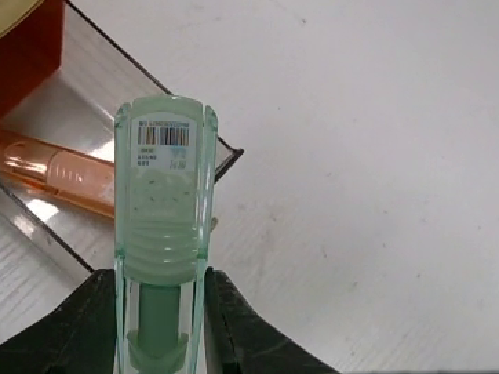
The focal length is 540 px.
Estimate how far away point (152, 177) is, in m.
0.14
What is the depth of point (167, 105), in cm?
13.7
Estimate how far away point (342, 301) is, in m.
0.29
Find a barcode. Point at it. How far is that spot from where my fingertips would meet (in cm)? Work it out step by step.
Where the fingertips would meet: at (157, 281), depth: about 14.9 cm
Barcode: at (152, 135), depth: about 13.5 cm
Forward = object depth - fingertip depth = 13.5 - 14.9 = -1.4 cm
Right of the fingertips: about -0.1 cm
Down from the fingertips: about -3.8 cm
Total distance = sqrt(forward^2 + right^2 + down^2) = sqrt((-1.4)^2 + (-0.1)^2 + (-3.8)^2) = 4.1 cm
